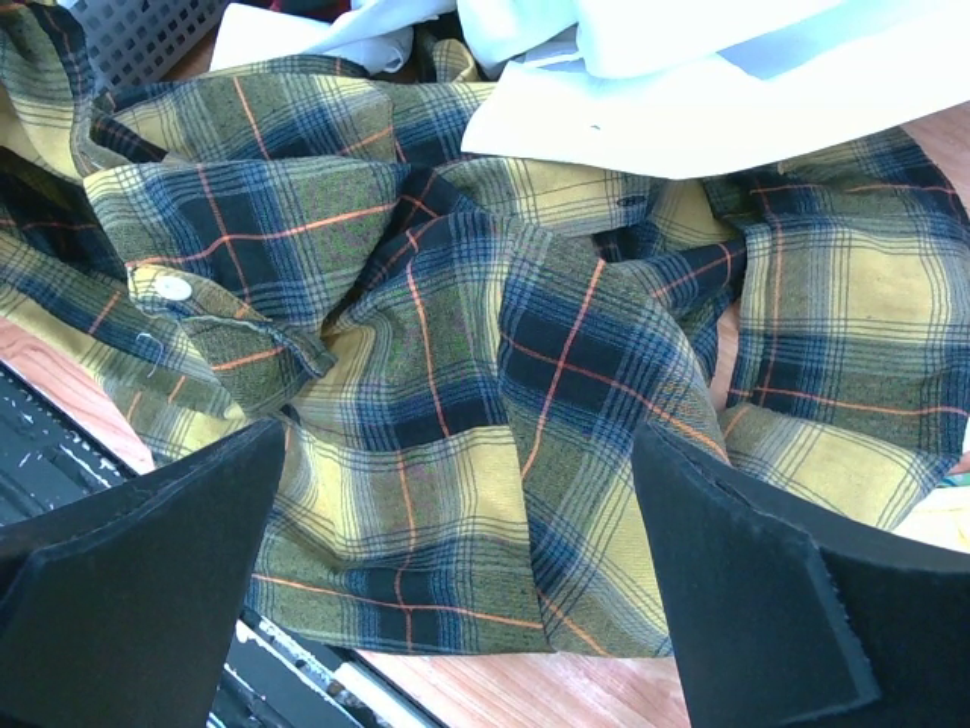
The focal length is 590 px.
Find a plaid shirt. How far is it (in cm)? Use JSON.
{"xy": [275, 238], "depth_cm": 24.4}
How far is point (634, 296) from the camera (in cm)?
22.4
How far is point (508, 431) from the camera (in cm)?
26.9
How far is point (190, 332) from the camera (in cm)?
21.2
